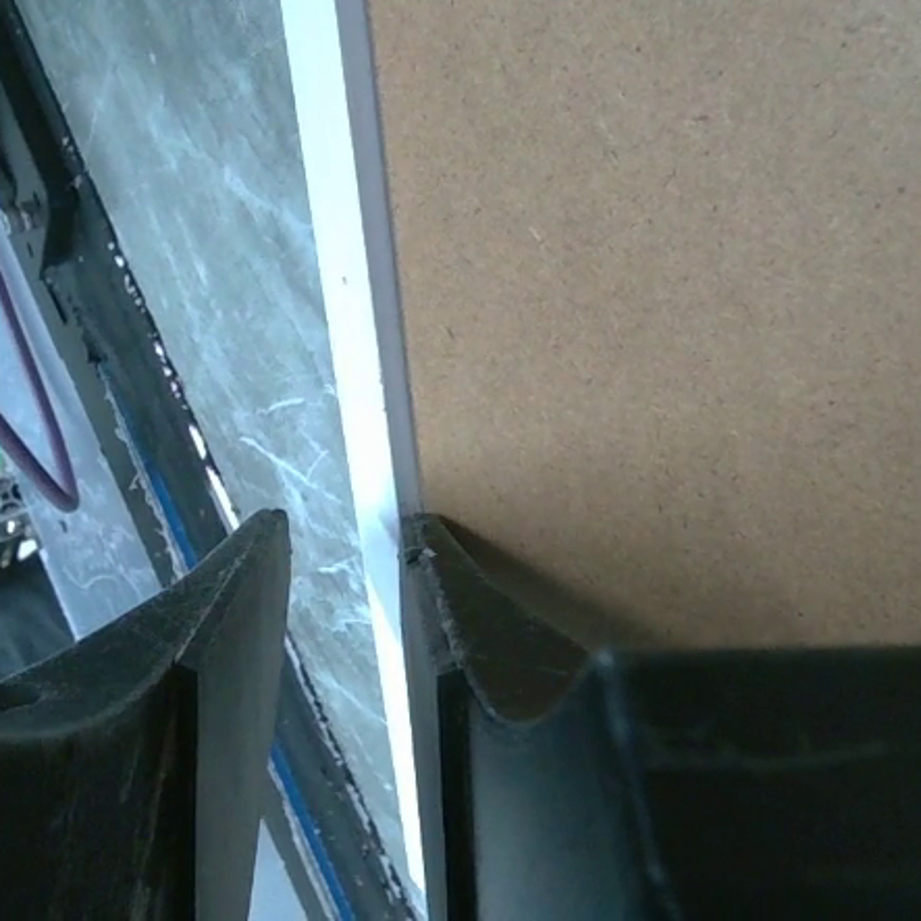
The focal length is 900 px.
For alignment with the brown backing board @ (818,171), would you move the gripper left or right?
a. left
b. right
b
